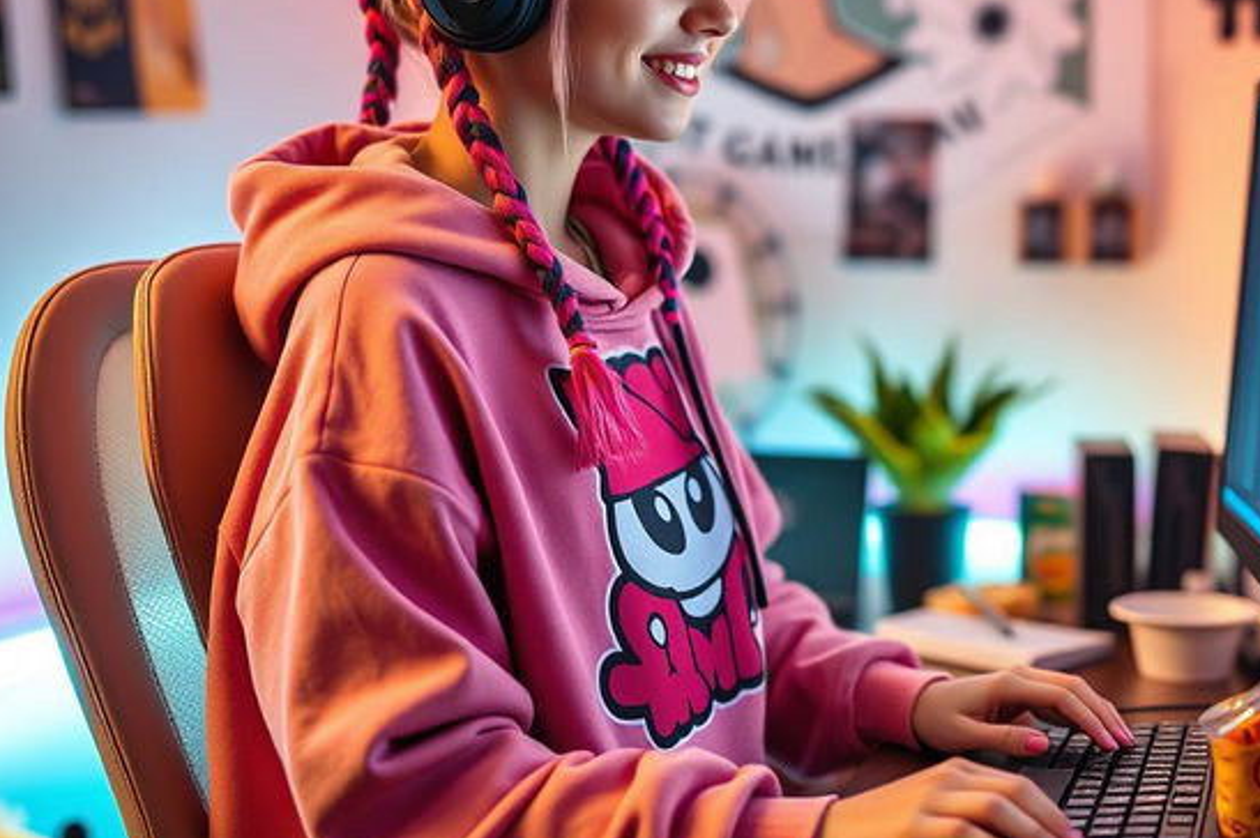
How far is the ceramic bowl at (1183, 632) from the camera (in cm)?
135.2
